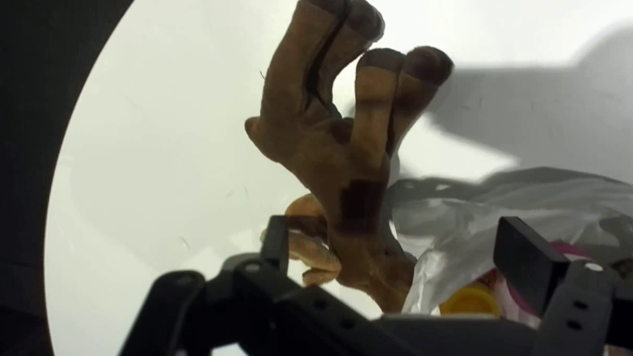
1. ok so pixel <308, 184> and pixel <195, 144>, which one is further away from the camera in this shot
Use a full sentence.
Of pixel <308, 184> and pixel <195, 144>, the more remote from the camera is pixel <195, 144>.
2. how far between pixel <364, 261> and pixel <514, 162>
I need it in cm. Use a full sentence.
Measured point to point, pixel <364, 261> and pixel <514, 162> are 13.0 centimeters apart.
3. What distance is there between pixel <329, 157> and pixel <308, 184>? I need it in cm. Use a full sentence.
The 3D distance between pixel <329, 157> and pixel <308, 184> comes to 2.6 centimeters.
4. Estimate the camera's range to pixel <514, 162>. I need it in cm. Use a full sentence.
Seen from the camera, pixel <514, 162> lies at a depth of 27.8 centimeters.
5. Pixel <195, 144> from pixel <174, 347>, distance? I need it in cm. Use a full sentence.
The distance separating pixel <195, 144> and pixel <174, 347> is roughly 27.7 centimeters.
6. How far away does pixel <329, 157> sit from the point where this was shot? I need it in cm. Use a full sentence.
The depth of pixel <329, 157> is 25.4 centimeters.
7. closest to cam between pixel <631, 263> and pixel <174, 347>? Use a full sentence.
When pixel <631, 263> and pixel <174, 347> are compared by distance to the camera, the closer is pixel <174, 347>.
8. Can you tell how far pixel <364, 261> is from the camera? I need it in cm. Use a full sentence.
The camera is separated from pixel <364, 261> by 27.4 centimeters.
